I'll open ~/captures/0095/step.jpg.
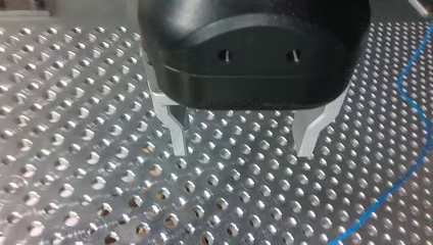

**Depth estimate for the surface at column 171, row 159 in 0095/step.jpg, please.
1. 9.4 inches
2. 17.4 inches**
1. 9.4 inches

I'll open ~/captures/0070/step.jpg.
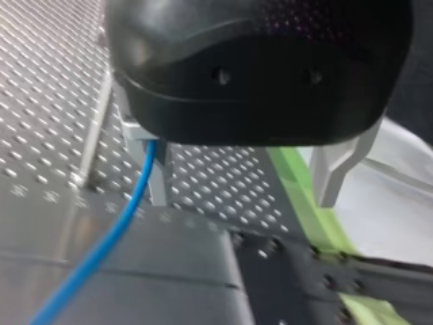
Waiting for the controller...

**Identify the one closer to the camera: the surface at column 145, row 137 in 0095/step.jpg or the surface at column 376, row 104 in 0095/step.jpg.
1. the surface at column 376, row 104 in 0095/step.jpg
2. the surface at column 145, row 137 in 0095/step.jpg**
2. the surface at column 145, row 137 in 0095/step.jpg

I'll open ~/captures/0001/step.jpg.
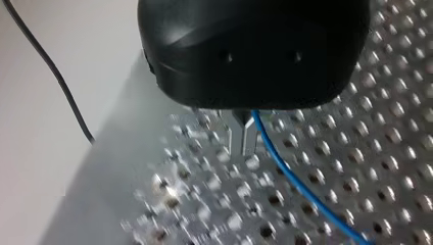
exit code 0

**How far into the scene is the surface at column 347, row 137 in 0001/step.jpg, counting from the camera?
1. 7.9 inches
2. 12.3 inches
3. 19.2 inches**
1. 7.9 inches

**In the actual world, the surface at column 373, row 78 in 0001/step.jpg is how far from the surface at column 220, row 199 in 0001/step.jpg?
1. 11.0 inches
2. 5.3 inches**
2. 5.3 inches

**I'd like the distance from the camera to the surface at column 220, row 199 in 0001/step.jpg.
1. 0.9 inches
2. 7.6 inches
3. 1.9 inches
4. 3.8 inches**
2. 7.6 inches

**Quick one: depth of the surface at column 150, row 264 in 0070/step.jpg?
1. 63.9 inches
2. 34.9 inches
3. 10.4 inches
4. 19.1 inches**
3. 10.4 inches

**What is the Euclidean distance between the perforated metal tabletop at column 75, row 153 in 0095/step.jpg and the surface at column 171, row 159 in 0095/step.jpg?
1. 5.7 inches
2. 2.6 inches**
2. 2.6 inches

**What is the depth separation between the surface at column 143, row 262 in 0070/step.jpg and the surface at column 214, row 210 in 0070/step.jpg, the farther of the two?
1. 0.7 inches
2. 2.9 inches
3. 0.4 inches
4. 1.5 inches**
2. 2.9 inches

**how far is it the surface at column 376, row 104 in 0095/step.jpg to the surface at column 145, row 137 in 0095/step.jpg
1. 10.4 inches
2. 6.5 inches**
1. 10.4 inches

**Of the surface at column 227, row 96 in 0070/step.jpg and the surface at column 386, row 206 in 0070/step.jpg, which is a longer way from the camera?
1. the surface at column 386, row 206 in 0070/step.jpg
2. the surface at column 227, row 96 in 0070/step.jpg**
1. the surface at column 386, row 206 in 0070/step.jpg

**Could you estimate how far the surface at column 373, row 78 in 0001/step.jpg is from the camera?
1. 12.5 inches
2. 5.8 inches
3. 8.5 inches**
3. 8.5 inches

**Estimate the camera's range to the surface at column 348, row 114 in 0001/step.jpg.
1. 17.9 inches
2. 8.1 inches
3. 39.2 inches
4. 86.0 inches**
2. 8.1 inches

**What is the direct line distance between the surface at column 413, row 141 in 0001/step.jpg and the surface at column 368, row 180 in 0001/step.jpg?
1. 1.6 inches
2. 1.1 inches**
1. 1.6 inches

